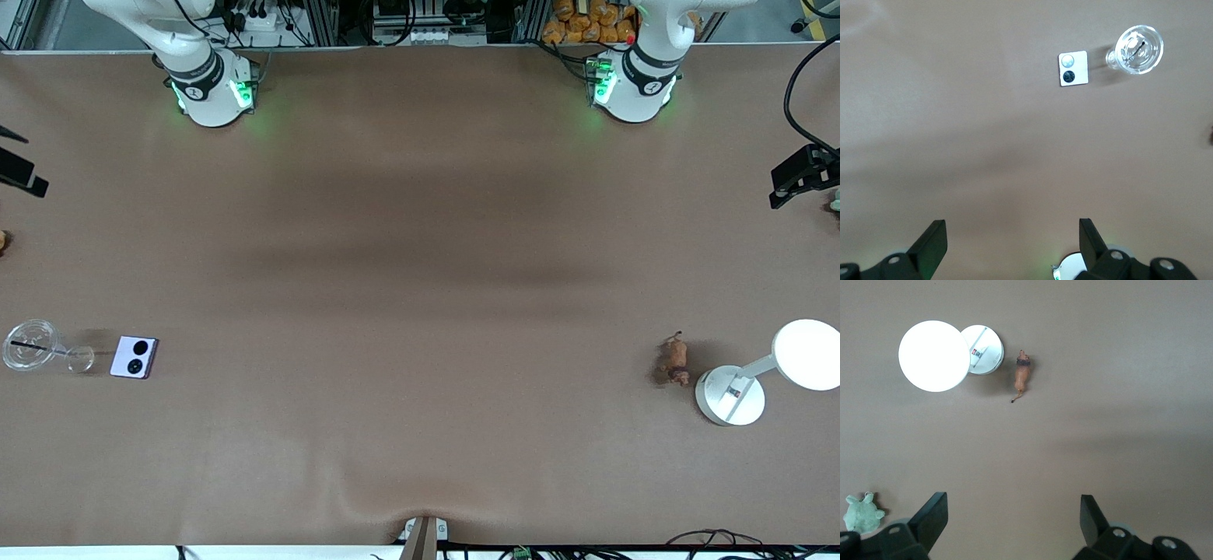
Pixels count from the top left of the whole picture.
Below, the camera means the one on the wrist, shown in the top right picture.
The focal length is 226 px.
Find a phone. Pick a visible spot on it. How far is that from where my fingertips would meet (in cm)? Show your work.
Where the fingertips would meet: pixel (1012, 223), depth ≈ 16.4 cm
Phone: pixel (1073, 69), depth ≈ 61.6 cm
Ahead = object depth - fingertip depth = 61.6 - 16.4 = 45.2 cm
Right of the fingertips ≈ 13.5 cm
Down from the fingertips ≈ -25.6 cm
Distance = √(ahead² + right² + down²) = √(45.2² + 13.5² + (-25.6)²) = 53.7 cm
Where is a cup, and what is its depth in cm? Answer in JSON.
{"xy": [1139, 49], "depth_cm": 46.0}
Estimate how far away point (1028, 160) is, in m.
0.69
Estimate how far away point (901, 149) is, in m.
0.70
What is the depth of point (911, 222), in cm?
76.7
